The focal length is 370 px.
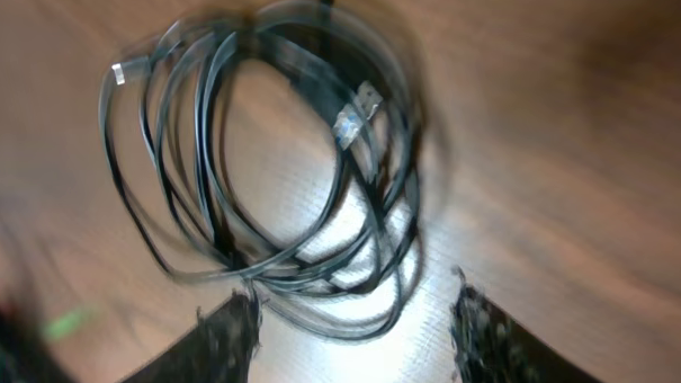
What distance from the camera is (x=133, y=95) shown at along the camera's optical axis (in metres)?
0.249

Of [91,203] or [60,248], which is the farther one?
[60,248]

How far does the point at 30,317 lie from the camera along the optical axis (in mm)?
423

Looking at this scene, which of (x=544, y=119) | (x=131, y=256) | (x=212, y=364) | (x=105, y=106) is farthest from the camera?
(x=131, y=256)

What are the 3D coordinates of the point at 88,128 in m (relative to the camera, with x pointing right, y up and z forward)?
(-0.194, 0.048, 0.281)

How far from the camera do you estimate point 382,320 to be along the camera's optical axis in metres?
0.210

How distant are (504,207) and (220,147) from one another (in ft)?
0.545

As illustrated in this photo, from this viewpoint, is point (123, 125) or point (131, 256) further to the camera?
point (131, 256)

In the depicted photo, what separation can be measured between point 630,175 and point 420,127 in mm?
86

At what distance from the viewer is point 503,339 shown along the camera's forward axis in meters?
0.065

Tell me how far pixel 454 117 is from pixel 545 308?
9.8 cm

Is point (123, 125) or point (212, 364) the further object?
point (123, 125)

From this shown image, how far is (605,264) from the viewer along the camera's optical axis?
153 mm

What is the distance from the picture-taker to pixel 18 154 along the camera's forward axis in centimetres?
33.6

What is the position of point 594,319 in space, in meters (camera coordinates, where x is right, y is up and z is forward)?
(0.114, -0.057, 0.160)

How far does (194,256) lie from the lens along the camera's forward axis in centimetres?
26.7

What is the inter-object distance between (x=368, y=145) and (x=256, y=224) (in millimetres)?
94

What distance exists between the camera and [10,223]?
380mm

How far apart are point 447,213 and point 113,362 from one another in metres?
0.374

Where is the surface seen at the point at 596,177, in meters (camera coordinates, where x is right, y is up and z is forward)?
(0.104, 0.006, 0.146)

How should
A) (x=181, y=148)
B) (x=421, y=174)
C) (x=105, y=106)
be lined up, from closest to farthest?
(x=421, y=174) → (x=181, y=148) → (x=105, y=106)

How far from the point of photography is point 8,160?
347 millimetres

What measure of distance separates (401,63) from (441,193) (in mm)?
64
